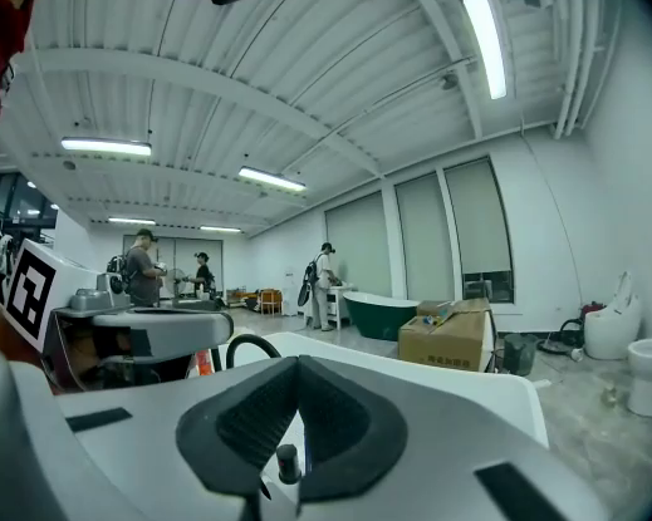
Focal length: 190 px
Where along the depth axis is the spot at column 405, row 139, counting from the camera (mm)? 2684 mm from the camera.
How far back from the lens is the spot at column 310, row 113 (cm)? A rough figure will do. Estimated at 209 cm.
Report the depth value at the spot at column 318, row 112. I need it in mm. Around 2085 mm.
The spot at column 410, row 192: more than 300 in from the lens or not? nope
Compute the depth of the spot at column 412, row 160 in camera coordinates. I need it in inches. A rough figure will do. About 118 in.
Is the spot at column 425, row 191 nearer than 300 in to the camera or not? yep
